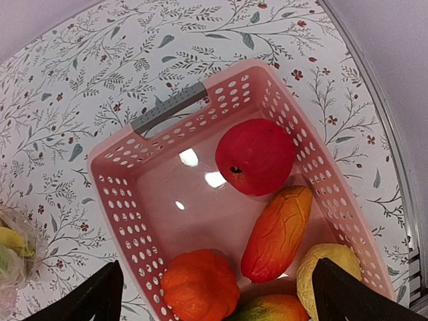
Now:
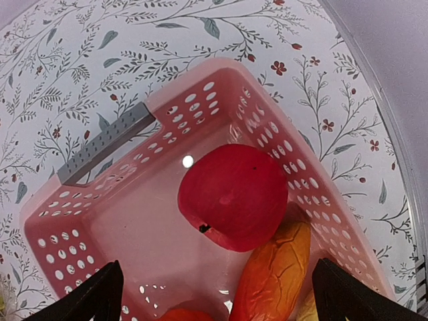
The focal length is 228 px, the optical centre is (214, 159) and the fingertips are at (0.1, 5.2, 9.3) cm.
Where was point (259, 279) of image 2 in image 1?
[269, 222]
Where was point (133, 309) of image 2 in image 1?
[160, 250]
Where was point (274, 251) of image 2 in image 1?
[282, 202]
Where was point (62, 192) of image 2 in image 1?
[130, 139]
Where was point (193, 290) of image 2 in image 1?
[214, 239]
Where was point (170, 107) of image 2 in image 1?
[218, 88]
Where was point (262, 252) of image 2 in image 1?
[273, 203]
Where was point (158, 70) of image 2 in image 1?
[206, 69]
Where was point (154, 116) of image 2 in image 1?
[207, 92]
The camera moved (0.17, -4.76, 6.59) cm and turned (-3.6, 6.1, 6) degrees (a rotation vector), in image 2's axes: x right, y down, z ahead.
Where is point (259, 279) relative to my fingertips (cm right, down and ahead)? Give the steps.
In image 1: (269, 222)
Lens distortion: too large to triangulate
Depth ≈ 15.5 cm
Right of the camera ≈ 3.4 cm
Down from the camera ≈ 9.1 cm
From the fingertips = (right, down, depth) - fingertips = (3.4, 9.1, 15.5) - (0.1, 5.2, 9.3) = (3.3, 3.9, 6.2) cm
Between the fingers? no
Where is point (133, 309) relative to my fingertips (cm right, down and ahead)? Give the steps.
In image 1: (160, 250)
Lens distortion: too large to triangulate
Depth ≈ 18.2 cm
Right of the camera ≈ -8.1 cm
Down from the camera ≈ 14.8 cm
From the fingertips = (right, down, depth) - fingertips = (-8.1, 14.8, 18.2) - (0.1, 5.2, 9.3) = (-8.2, 9.6, 8.9) cm
Between the fingers? no
